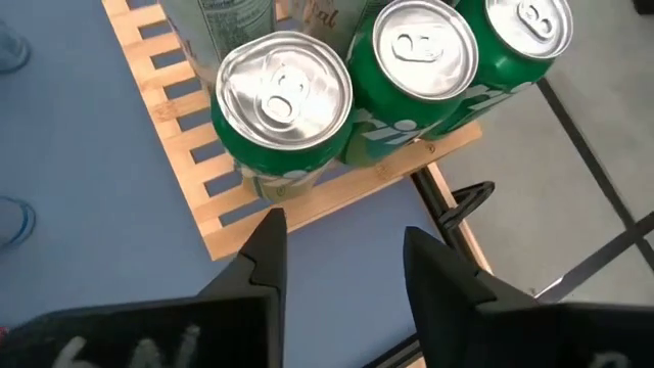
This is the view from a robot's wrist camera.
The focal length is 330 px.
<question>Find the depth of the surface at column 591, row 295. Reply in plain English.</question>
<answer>From where the picture was taken, the surface at column 591, row 295 is about 1.36 m away.</answer>
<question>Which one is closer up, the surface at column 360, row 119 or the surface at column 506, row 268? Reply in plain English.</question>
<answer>In the depth comparison of the surface at column 360, row 119 and the surface at column 506, row 268, the closer one is the surface at column 360, row 119.</answer>
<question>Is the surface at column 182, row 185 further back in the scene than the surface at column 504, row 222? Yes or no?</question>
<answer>No</answer>
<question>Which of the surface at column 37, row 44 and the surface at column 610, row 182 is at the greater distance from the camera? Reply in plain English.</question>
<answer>When the surface at column 37, row 44 and the surface at column 610, row 182 are compared by camera distance, the farther is the surface at column 610, row 182.</answer>
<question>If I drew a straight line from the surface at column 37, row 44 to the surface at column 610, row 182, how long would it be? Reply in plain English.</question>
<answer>The surface at column 37, row 44 and the surface at column 610, row 182 are 1.99 m apart.</answer>
